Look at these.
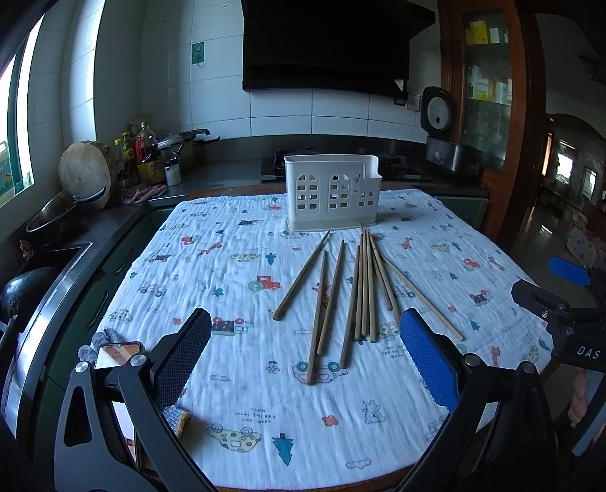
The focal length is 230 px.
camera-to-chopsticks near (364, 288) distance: 32 cm.
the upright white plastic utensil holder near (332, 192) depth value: 43 cm.
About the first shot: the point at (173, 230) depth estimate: 48 cm.
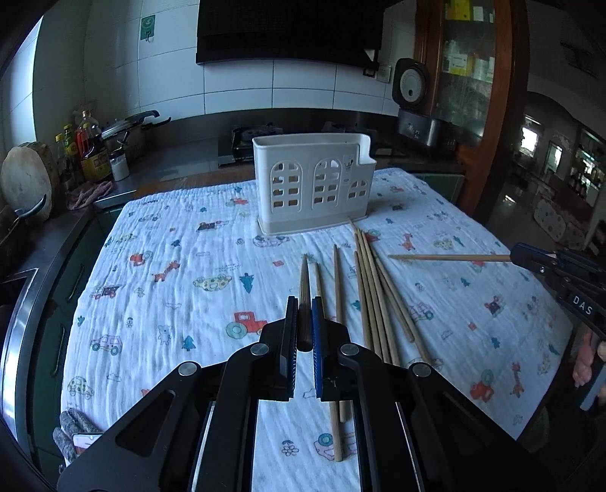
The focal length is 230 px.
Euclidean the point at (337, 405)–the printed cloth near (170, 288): 24 cm.
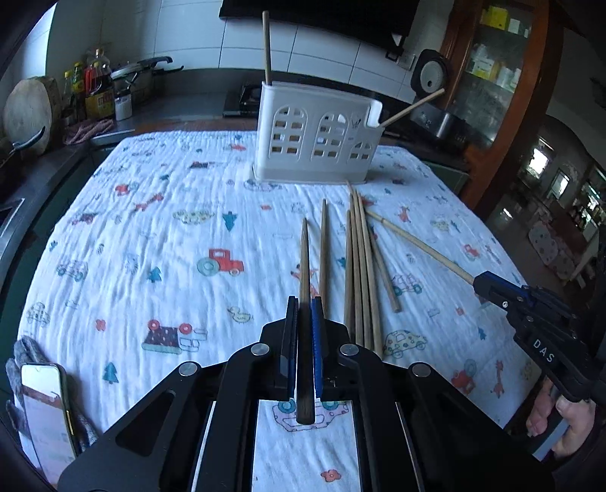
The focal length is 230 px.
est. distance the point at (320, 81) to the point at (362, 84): 24 cm.
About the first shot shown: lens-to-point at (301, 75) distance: 95 cm.
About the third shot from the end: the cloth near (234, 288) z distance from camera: 33 cm.
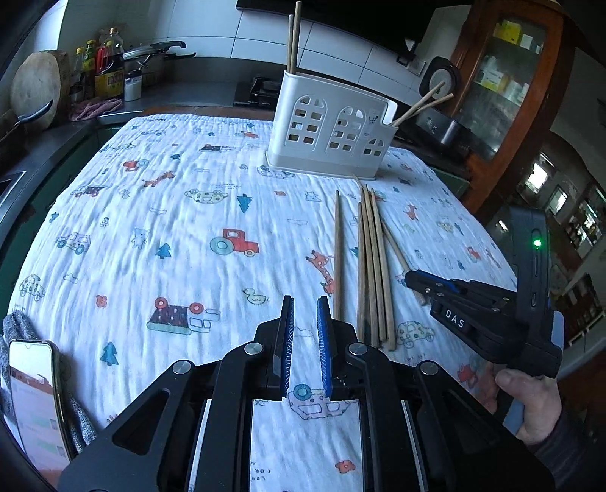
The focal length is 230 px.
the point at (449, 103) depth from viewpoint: 98 cm.
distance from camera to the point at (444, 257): 30 cm.
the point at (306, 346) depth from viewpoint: 17 cm.
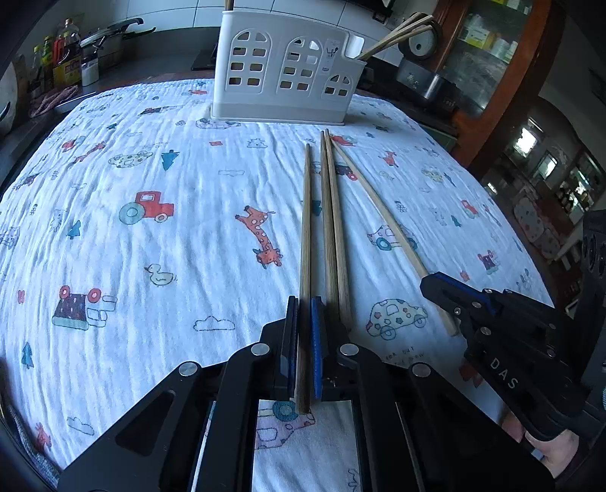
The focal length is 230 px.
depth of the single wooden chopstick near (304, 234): 16 cm.
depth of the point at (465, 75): 76 cm.
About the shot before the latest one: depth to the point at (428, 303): 22 cm.
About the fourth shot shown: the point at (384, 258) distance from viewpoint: 25 cm.
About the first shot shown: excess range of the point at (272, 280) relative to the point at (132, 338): 12 cm.
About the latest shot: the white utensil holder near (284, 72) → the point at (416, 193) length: 21 cm.
